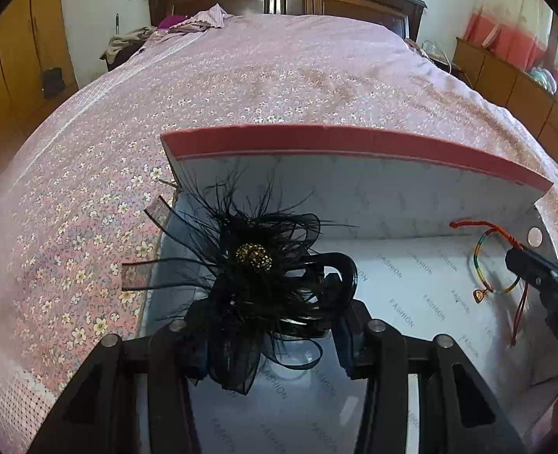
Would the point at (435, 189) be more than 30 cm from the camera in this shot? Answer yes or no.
No
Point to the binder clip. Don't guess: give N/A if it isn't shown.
N/A
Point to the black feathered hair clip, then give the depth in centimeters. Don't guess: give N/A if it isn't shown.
(256, 281), 8.9 cm
